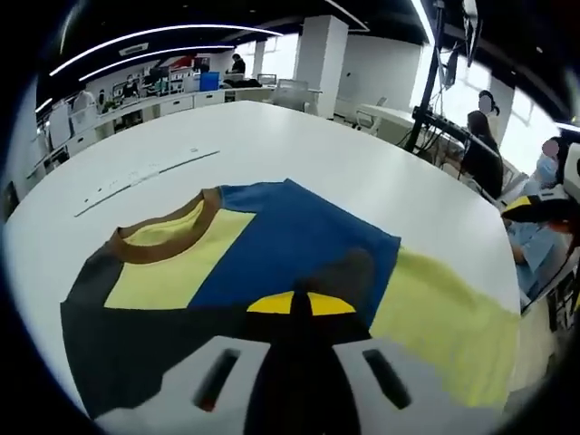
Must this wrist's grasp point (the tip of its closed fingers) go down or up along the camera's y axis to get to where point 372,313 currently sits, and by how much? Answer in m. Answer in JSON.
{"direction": "down", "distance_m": 0.022}

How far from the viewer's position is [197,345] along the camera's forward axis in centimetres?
8.5

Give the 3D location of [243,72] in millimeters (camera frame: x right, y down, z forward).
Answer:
(-1218, -3096, 3229)

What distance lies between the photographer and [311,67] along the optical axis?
3289 millimetres

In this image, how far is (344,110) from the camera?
4415mm

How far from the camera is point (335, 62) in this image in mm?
3247

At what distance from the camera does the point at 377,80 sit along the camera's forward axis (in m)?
3.495

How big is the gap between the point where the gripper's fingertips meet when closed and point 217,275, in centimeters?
5.8

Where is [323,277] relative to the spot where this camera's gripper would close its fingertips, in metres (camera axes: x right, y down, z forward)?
(0.021, -0.002, 0.014)

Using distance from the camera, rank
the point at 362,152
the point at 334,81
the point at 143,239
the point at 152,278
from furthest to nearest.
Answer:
1. the point at 334,81
2. the point at 362,152
3. the point at 143,239
4. the point at 152,278

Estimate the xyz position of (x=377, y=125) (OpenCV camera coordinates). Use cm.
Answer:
(92.8, -103.8, 196.1)

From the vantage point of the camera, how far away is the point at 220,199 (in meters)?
0.193

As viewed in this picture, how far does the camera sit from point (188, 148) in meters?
0.312

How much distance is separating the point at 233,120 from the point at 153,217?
0.426m

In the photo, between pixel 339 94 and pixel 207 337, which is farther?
pixel 339 94

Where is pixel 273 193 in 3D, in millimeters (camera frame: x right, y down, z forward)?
(-29, -22, 215)

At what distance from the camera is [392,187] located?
0.913ft

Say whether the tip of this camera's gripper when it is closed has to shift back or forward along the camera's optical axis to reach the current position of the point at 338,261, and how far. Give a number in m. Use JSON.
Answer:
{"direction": "forward", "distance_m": 0.027}

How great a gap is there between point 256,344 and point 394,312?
0.363 ft

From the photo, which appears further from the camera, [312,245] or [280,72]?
[280,72]

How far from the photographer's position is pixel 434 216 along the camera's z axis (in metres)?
0.231

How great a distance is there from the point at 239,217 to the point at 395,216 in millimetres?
183

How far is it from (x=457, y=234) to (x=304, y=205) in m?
0.226

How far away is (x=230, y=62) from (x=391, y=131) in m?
6.206

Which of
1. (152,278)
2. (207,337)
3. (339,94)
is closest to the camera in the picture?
(207,337)

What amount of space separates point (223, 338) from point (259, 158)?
27.4 cm

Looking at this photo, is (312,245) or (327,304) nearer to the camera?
(327,304)
